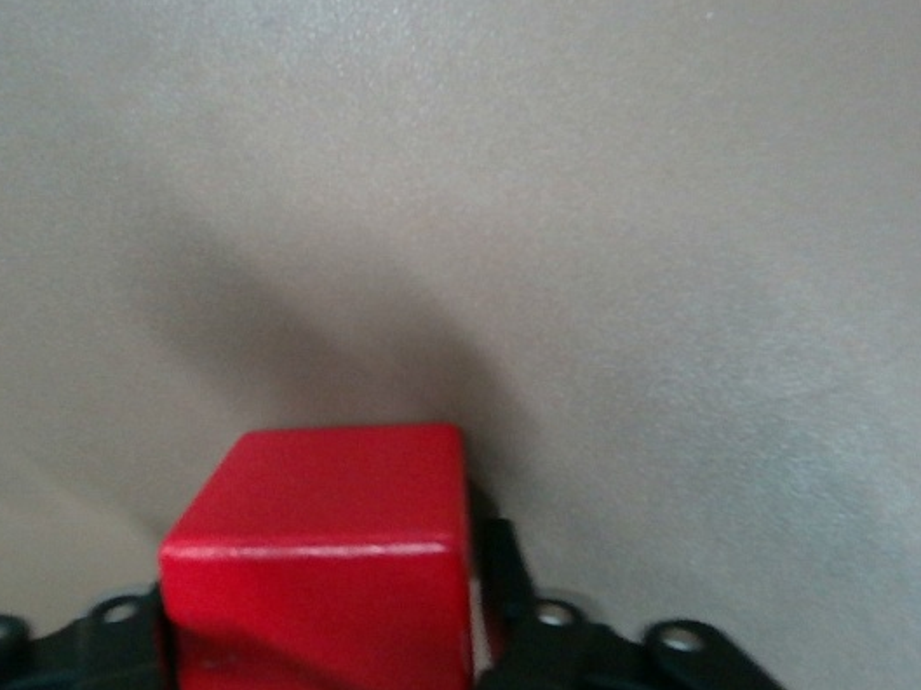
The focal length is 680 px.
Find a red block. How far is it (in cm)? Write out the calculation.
Location: (314, 565)
Edge pixels: (162, 586), (467, 579)
Size in the image = √((467 − 162)² + (586 − 579)²) = 305 px
True size ≈ 4.9 cm
Distance from the camera = focal length × true size ÷ size in the image = 680 × 4.9 ÷ 305 = 10.9 cm
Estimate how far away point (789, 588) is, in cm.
15.2
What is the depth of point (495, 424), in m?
0.148
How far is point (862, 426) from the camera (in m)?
0.142
